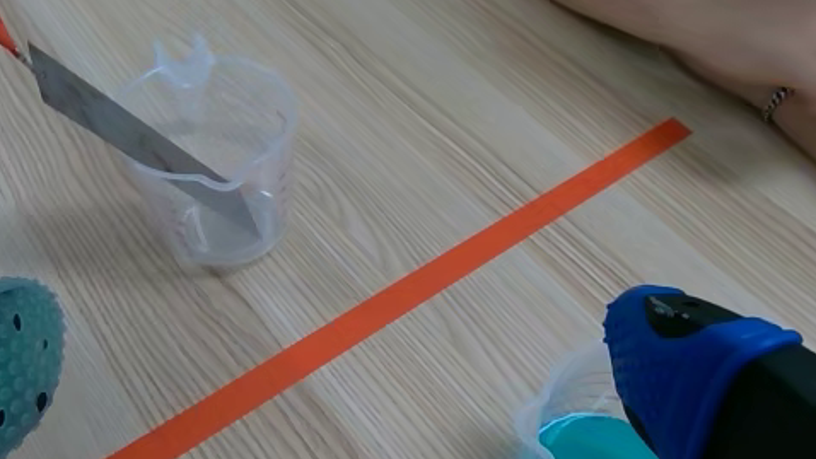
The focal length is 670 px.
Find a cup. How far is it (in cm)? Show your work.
Location: (224, 108)
Opposite edges: (197, 36), (230, 267)
Size in the image = √((230 − 197)² + (267 − 36)²) = 233 px
Actual size ≈ 13.2 cm
Distance from the camera = focal length × actual size ÷ size in the image = 670 × 13.2 ÷ 233 = 38.0 cm
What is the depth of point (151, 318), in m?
0.37
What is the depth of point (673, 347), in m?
0.10
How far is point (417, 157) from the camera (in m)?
0.45
